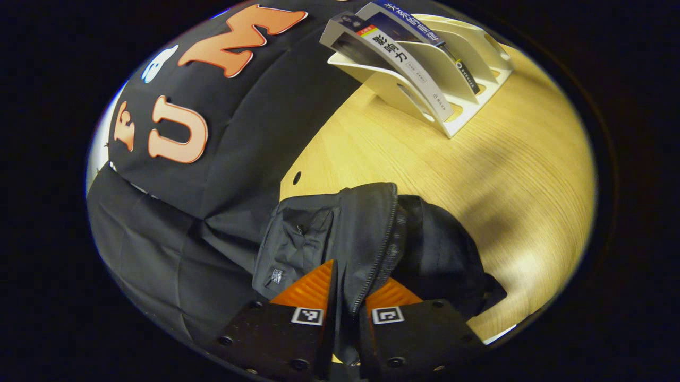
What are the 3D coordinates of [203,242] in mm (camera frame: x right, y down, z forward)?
(-719, 290, 655)

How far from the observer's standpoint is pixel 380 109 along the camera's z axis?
38.8 cm

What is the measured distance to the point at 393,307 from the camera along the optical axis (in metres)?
0.062

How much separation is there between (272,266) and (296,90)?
0.609 m

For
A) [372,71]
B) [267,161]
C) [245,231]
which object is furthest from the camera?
[245,231]

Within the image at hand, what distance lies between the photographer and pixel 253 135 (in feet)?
1.856

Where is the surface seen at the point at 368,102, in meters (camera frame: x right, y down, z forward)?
(0.091, -0.323, 0.446)

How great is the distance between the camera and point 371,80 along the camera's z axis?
0.227m

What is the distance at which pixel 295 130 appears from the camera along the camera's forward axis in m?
0.618

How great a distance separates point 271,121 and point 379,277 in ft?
2.124

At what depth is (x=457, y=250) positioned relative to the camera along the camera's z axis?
0.130 meters

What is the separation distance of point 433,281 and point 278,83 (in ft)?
2.197

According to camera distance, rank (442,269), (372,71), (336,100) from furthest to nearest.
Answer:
(336,100)
(372,71)
(442,269)

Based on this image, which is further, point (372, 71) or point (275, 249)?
point (275, 249)

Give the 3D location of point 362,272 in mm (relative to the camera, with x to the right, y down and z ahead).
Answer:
(15, 58, 99)

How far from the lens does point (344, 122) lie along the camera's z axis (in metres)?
0.512

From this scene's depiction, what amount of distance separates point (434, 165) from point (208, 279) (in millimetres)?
891

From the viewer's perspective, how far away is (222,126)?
1.568 ft

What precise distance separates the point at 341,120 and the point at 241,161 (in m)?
0.462

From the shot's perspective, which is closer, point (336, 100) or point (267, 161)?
point (336, 100)

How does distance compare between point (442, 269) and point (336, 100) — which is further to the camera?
point (336, 100)

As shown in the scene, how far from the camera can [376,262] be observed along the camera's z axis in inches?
3.92

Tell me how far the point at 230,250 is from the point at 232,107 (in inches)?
31.36
